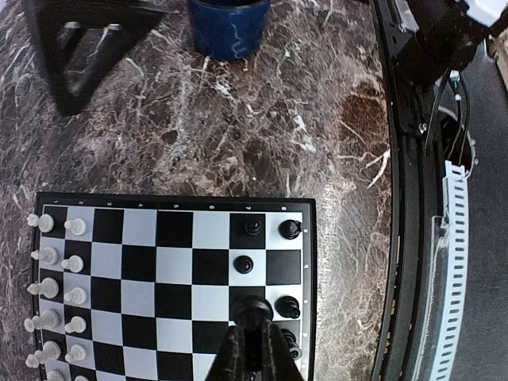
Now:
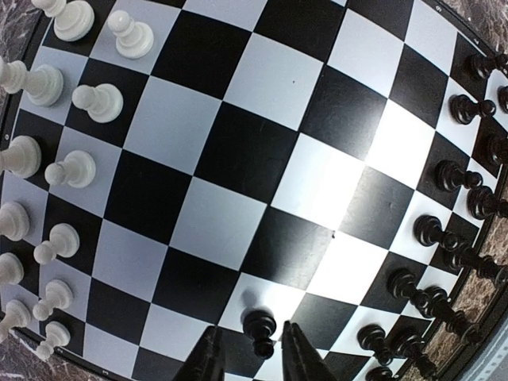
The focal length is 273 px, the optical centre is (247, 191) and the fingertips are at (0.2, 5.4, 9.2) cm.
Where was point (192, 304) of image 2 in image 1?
out of view
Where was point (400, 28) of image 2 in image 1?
[188, 241]
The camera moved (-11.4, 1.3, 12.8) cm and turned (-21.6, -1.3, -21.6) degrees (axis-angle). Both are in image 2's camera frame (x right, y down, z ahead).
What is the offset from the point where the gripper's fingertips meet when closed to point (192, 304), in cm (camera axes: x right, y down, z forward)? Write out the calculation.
In image 1: out of view, so can't triangulate
Depth ≈ 11.6 cm
Right of the camera ≈ -2.5 cm
Down from the camera ≈ 5.2 cm
From the fingertips = (right, down, depth) − fingertips = (-2.5, 5.2, 11.6) − (0.2, 5.4, 9.2) = (-2.7, -0.2, 2.4) cm
Between the fingers? no
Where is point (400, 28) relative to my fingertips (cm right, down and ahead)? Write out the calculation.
In image 1: (188, 241)
Lens distortion: too large to triangulate
Depth ≈ 9.9 cm
Right of the camera ≈ 7.3 cm
Down from the camera ≈ -7.7 cm
From the fingertips = (right, down, depth) − fingertips = (7.3, -7.7, 9.9) − (0.2, 5.4, 9.2) = (7.1, -13.1, 0.7) cm
Between the fingers? no
